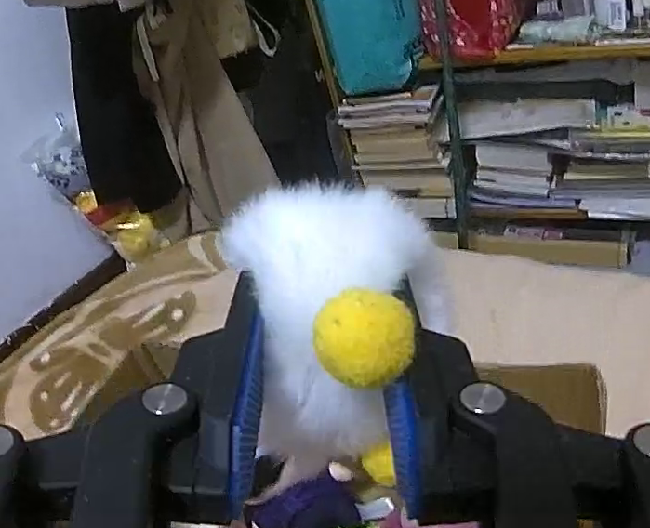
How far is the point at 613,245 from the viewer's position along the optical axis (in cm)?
104.4

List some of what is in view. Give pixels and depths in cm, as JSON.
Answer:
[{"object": "yellow beak", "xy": [364, 340], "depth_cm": 9.0}]

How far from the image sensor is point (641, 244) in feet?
3.385

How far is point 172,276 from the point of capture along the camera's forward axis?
60.6cm

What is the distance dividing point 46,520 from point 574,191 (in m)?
1.107

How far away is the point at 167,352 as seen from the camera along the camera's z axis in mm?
311

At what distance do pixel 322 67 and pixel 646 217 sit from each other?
0.736 meters

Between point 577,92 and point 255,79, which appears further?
point 255,79

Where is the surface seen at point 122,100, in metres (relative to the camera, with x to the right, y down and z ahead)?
(-0.398, -0.306, 1.038)

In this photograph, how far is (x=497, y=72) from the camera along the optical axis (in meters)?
0.987

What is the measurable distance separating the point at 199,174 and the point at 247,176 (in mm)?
109

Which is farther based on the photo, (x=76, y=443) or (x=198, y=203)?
(x=198, y=203)

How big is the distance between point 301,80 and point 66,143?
0.546 metres

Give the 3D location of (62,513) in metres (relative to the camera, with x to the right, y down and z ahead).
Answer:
(-0.038, 0.039, 0.074)

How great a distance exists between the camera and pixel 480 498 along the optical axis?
2.89 inches

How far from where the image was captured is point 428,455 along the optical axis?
3.09 inches

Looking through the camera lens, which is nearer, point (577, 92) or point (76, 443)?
point (76, 443)

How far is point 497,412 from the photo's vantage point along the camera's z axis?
0.267 ft
